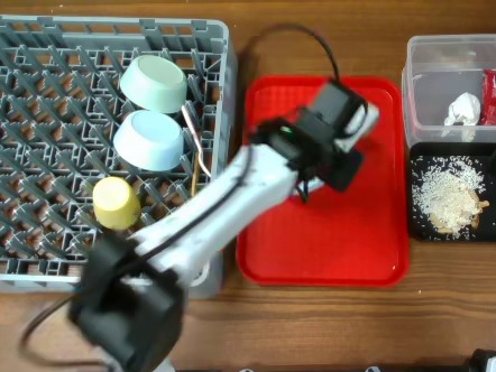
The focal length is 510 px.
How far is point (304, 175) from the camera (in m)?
0.57
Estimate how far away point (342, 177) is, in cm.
72.2
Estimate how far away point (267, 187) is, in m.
0.52
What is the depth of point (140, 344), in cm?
44.3
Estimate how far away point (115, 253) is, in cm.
43.1
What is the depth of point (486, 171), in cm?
66.9
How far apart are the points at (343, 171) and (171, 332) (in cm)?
36.0
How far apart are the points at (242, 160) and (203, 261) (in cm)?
11.7
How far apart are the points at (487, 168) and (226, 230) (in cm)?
37.4
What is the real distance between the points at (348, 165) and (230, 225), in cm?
28.1
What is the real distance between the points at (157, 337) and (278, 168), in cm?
20.3
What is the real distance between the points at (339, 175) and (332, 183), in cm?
1.5
